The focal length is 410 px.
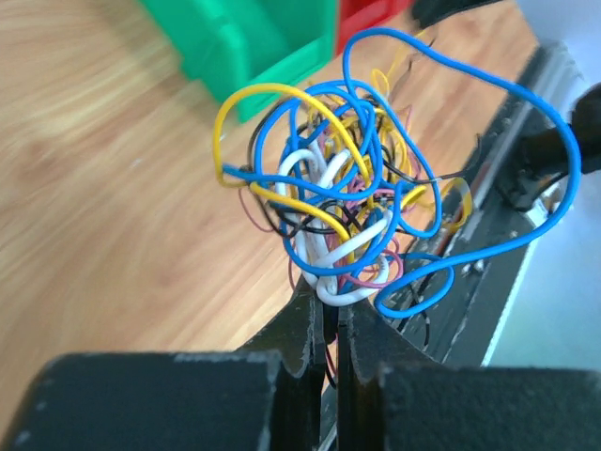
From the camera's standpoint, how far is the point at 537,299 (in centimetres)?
52.2

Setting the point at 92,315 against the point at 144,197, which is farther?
the point at 144,197

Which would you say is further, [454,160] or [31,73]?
[454,160]

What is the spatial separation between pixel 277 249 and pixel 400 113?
22.3 cm

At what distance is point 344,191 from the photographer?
0.362 ft

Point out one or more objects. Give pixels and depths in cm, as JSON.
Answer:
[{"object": "green bin", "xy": [239, 38], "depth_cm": 27.2}]

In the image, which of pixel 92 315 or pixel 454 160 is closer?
pixel 92 315

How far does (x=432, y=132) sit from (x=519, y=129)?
0.614 ft

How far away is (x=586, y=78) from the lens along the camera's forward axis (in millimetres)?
721

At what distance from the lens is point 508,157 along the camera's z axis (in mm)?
540

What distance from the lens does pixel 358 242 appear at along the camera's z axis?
0.337ft

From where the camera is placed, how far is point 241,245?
333 millimetres

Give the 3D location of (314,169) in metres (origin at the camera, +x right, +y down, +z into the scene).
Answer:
(0.004, -0.015, 0.113)

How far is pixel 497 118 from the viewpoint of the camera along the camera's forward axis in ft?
1.83

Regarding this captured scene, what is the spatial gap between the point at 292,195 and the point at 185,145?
0.777ft

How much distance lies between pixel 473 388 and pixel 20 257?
0.962 ft

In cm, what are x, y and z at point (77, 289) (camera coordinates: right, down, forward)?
(-14.2, 4.1, 27.2)

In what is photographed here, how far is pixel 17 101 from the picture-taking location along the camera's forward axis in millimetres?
274
